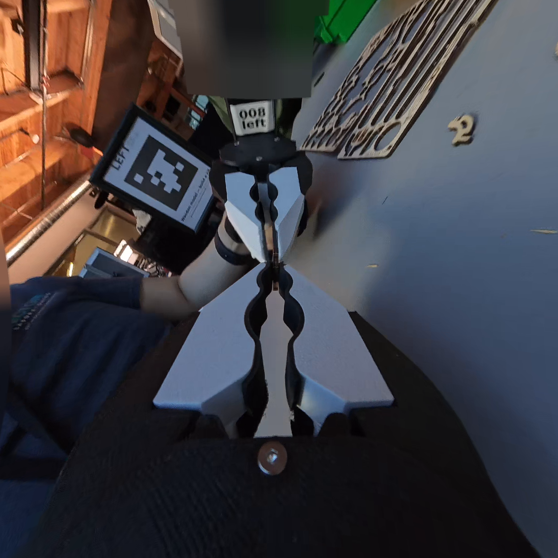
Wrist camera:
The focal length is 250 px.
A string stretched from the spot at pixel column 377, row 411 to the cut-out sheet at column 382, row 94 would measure 313 millimetres.
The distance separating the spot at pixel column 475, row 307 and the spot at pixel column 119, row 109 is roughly 6502 millimetres.
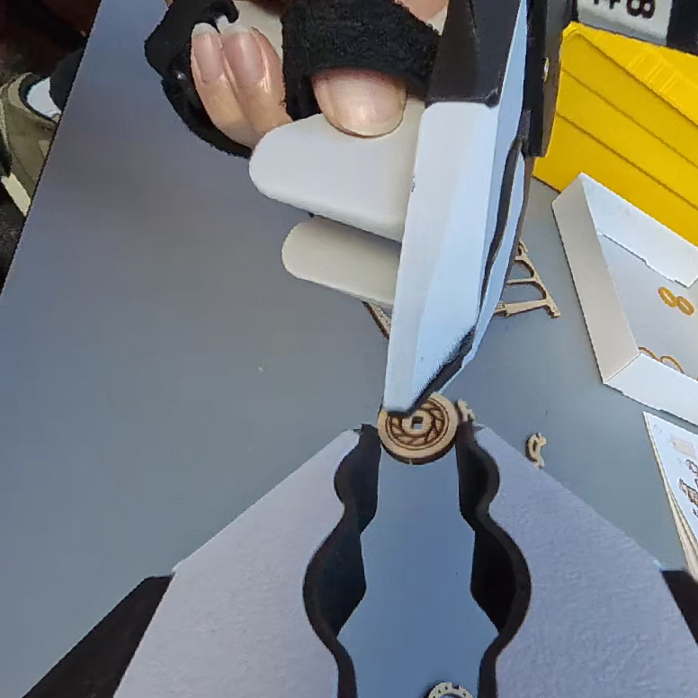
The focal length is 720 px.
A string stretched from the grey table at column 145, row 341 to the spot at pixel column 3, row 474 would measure 79 millimetres.
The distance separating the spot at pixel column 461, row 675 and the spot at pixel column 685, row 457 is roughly 273 millimetres.
